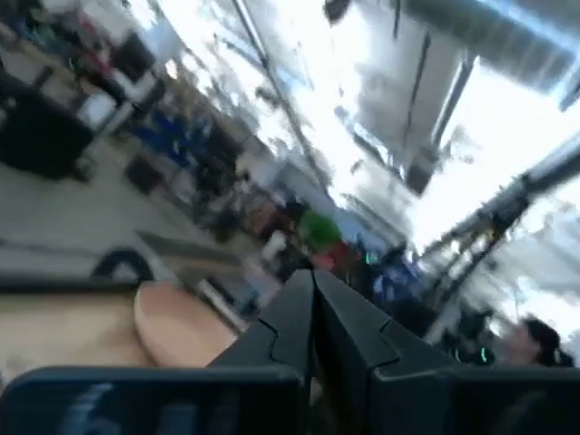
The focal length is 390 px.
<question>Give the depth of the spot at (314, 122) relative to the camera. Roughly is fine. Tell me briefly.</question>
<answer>Roughly 4.8 metres from the viewpoint.</answer>
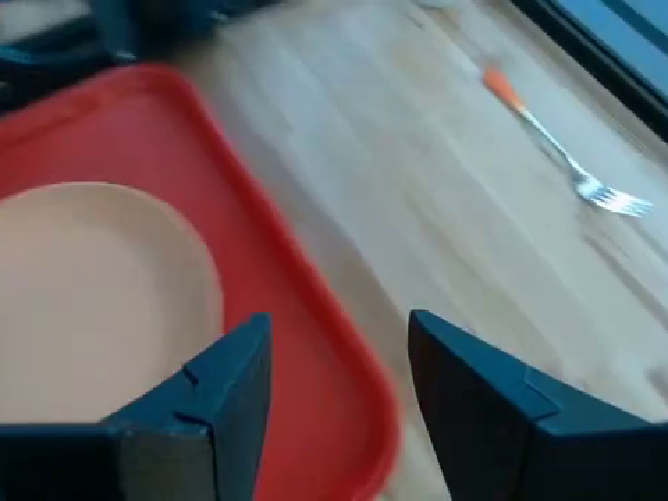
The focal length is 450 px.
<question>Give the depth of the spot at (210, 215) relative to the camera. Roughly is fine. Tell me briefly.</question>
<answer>Roughly 0.4 metres from the viewpoint.</answer>
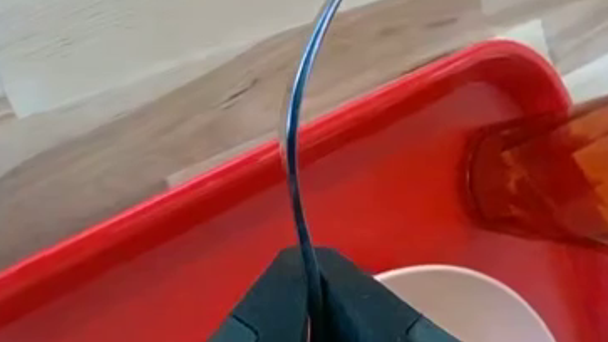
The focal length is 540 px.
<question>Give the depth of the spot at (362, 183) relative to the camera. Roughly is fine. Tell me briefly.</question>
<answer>Roughly 0.3 metres from the viewpoint.</answer>
